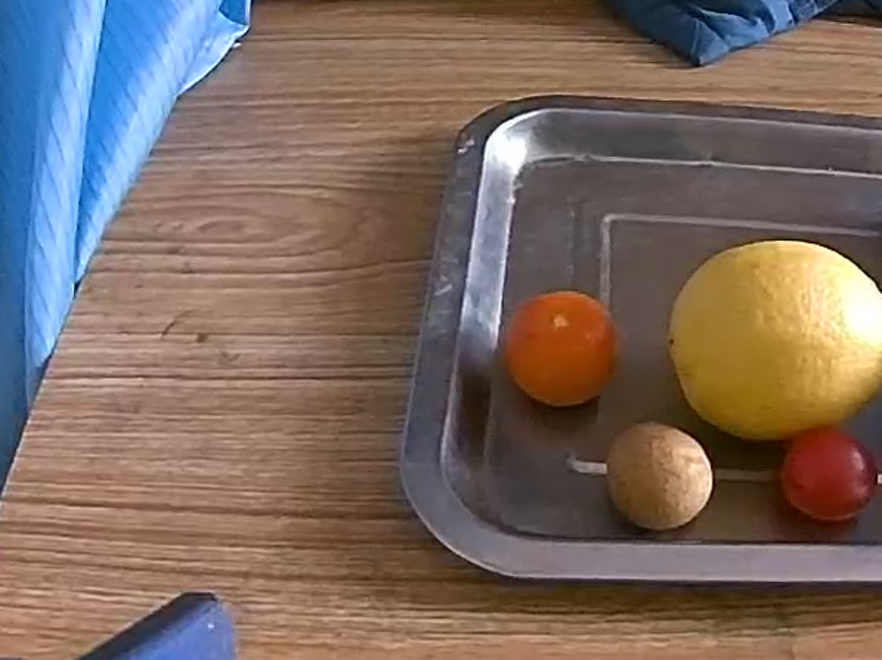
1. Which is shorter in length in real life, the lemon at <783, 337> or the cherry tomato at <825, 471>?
the cherry tomato
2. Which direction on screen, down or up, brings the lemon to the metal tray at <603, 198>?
up
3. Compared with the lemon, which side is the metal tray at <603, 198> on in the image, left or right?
left
